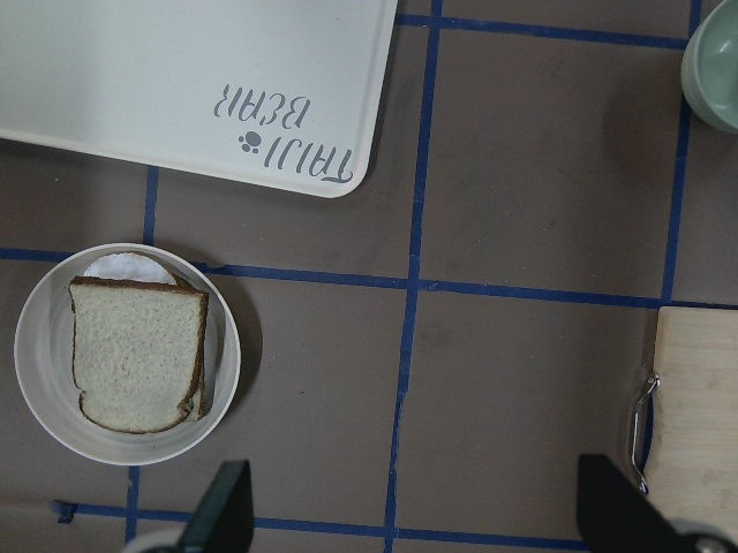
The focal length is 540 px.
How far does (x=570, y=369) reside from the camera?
1.645ft

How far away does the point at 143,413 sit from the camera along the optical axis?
471 millimetres

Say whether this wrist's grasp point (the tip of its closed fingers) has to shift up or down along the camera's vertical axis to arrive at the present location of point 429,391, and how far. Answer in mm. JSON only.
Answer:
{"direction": "down", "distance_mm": 50}

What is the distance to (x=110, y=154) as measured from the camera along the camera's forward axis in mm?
477

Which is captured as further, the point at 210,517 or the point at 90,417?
the point at 90,417

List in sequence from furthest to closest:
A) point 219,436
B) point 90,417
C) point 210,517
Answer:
1. point 219,436
2. point 90,417
3. point 210,517

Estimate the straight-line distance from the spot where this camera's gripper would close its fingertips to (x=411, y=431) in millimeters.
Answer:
356

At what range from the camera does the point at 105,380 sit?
0.46 meters

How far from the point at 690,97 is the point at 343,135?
30.5cm

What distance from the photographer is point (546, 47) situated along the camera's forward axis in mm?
483

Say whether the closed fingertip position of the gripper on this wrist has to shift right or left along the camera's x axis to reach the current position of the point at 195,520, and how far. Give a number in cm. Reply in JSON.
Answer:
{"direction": "left", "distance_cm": 5.0}

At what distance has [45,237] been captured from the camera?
0.49 metres

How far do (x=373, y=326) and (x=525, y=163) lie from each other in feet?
0.67

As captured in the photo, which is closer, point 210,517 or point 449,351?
point 210,517

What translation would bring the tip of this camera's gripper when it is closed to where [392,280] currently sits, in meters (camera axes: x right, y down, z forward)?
(0.008, -0.054, 0.335)

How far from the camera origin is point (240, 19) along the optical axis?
477mm

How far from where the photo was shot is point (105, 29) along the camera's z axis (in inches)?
18.77

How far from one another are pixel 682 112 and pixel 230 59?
1.354 ft

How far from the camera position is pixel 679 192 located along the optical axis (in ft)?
1.62

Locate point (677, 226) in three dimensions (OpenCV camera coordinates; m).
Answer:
(0.283, -0.046, 0.494)

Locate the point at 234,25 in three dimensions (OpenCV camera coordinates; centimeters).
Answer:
(-12.2, -22.4, 47.8)

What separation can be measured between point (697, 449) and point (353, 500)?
323 millimetres

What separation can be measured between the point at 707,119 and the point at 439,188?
0.787 ft

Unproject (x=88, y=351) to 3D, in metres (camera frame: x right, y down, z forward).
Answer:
(-0.240, 0.064, 0.455)

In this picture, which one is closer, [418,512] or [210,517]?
[210,517]

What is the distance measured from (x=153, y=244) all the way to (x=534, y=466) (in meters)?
0.41

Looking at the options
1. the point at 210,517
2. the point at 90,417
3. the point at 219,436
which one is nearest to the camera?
the point at 210,517
